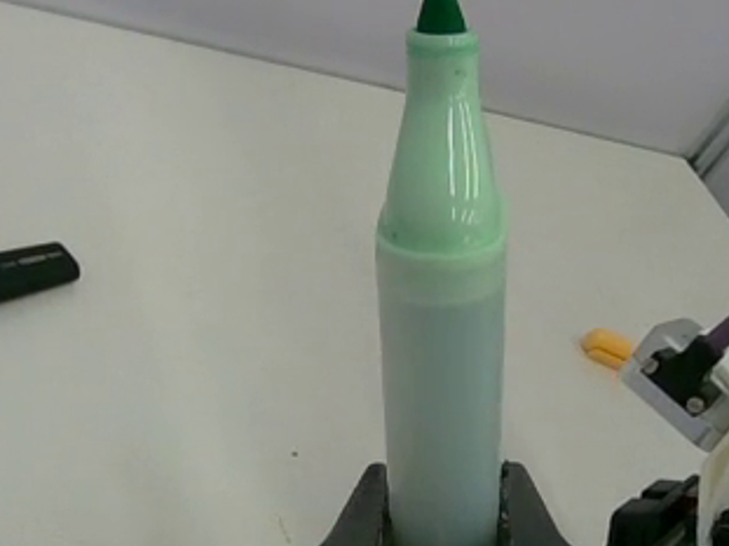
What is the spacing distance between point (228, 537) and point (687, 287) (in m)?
0.504

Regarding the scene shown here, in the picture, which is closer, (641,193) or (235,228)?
(235,228)

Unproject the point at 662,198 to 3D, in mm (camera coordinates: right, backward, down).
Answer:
(285, -866, -71)

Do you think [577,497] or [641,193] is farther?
[641,193]

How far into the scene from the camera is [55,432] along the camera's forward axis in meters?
0.409

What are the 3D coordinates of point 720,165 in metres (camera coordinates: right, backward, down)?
(0.394, -0.999, -0.119)

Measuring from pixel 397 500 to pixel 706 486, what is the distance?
204mm

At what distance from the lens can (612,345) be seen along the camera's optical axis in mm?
619

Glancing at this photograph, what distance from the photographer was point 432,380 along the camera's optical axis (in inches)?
3.99

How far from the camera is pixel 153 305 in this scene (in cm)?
48.9

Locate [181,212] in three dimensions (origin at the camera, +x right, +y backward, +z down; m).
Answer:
(-0.105, -0.554, -0.034)

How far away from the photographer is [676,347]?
0.285 meters

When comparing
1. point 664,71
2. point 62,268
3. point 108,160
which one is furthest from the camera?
point 664,71

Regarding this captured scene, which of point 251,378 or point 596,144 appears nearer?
point 251,378

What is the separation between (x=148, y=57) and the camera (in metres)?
0.661

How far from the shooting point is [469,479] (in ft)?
0.353

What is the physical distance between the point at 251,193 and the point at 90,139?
0.324 ft

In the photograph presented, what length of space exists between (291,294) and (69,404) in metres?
0.156

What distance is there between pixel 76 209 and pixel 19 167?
0.128 feet

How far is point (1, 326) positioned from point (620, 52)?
637 millimetres

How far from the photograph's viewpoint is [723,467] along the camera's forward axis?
10.96 inches

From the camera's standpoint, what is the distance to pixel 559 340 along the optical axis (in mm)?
621

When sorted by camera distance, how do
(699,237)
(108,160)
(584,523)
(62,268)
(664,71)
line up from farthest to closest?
(664,71)
(699,237)
(108,160)
(584,523)
(62,268)
